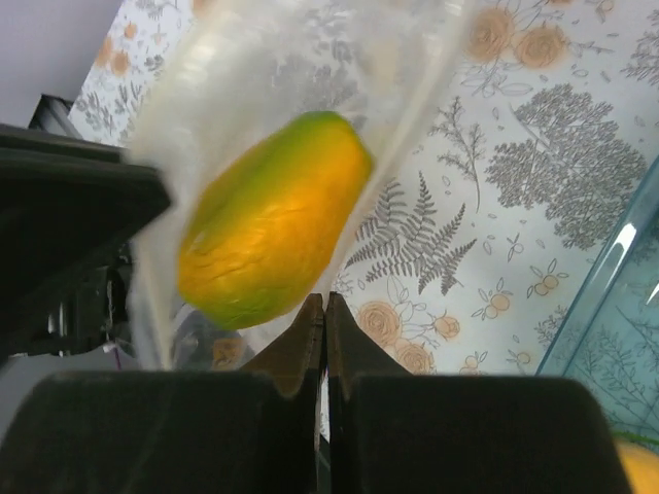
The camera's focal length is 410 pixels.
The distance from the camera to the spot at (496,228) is 297 mm.
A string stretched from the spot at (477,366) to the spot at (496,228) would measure 105 mm.
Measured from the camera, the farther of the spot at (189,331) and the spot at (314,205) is the spot at (189,331).
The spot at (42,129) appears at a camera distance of 542 mm.
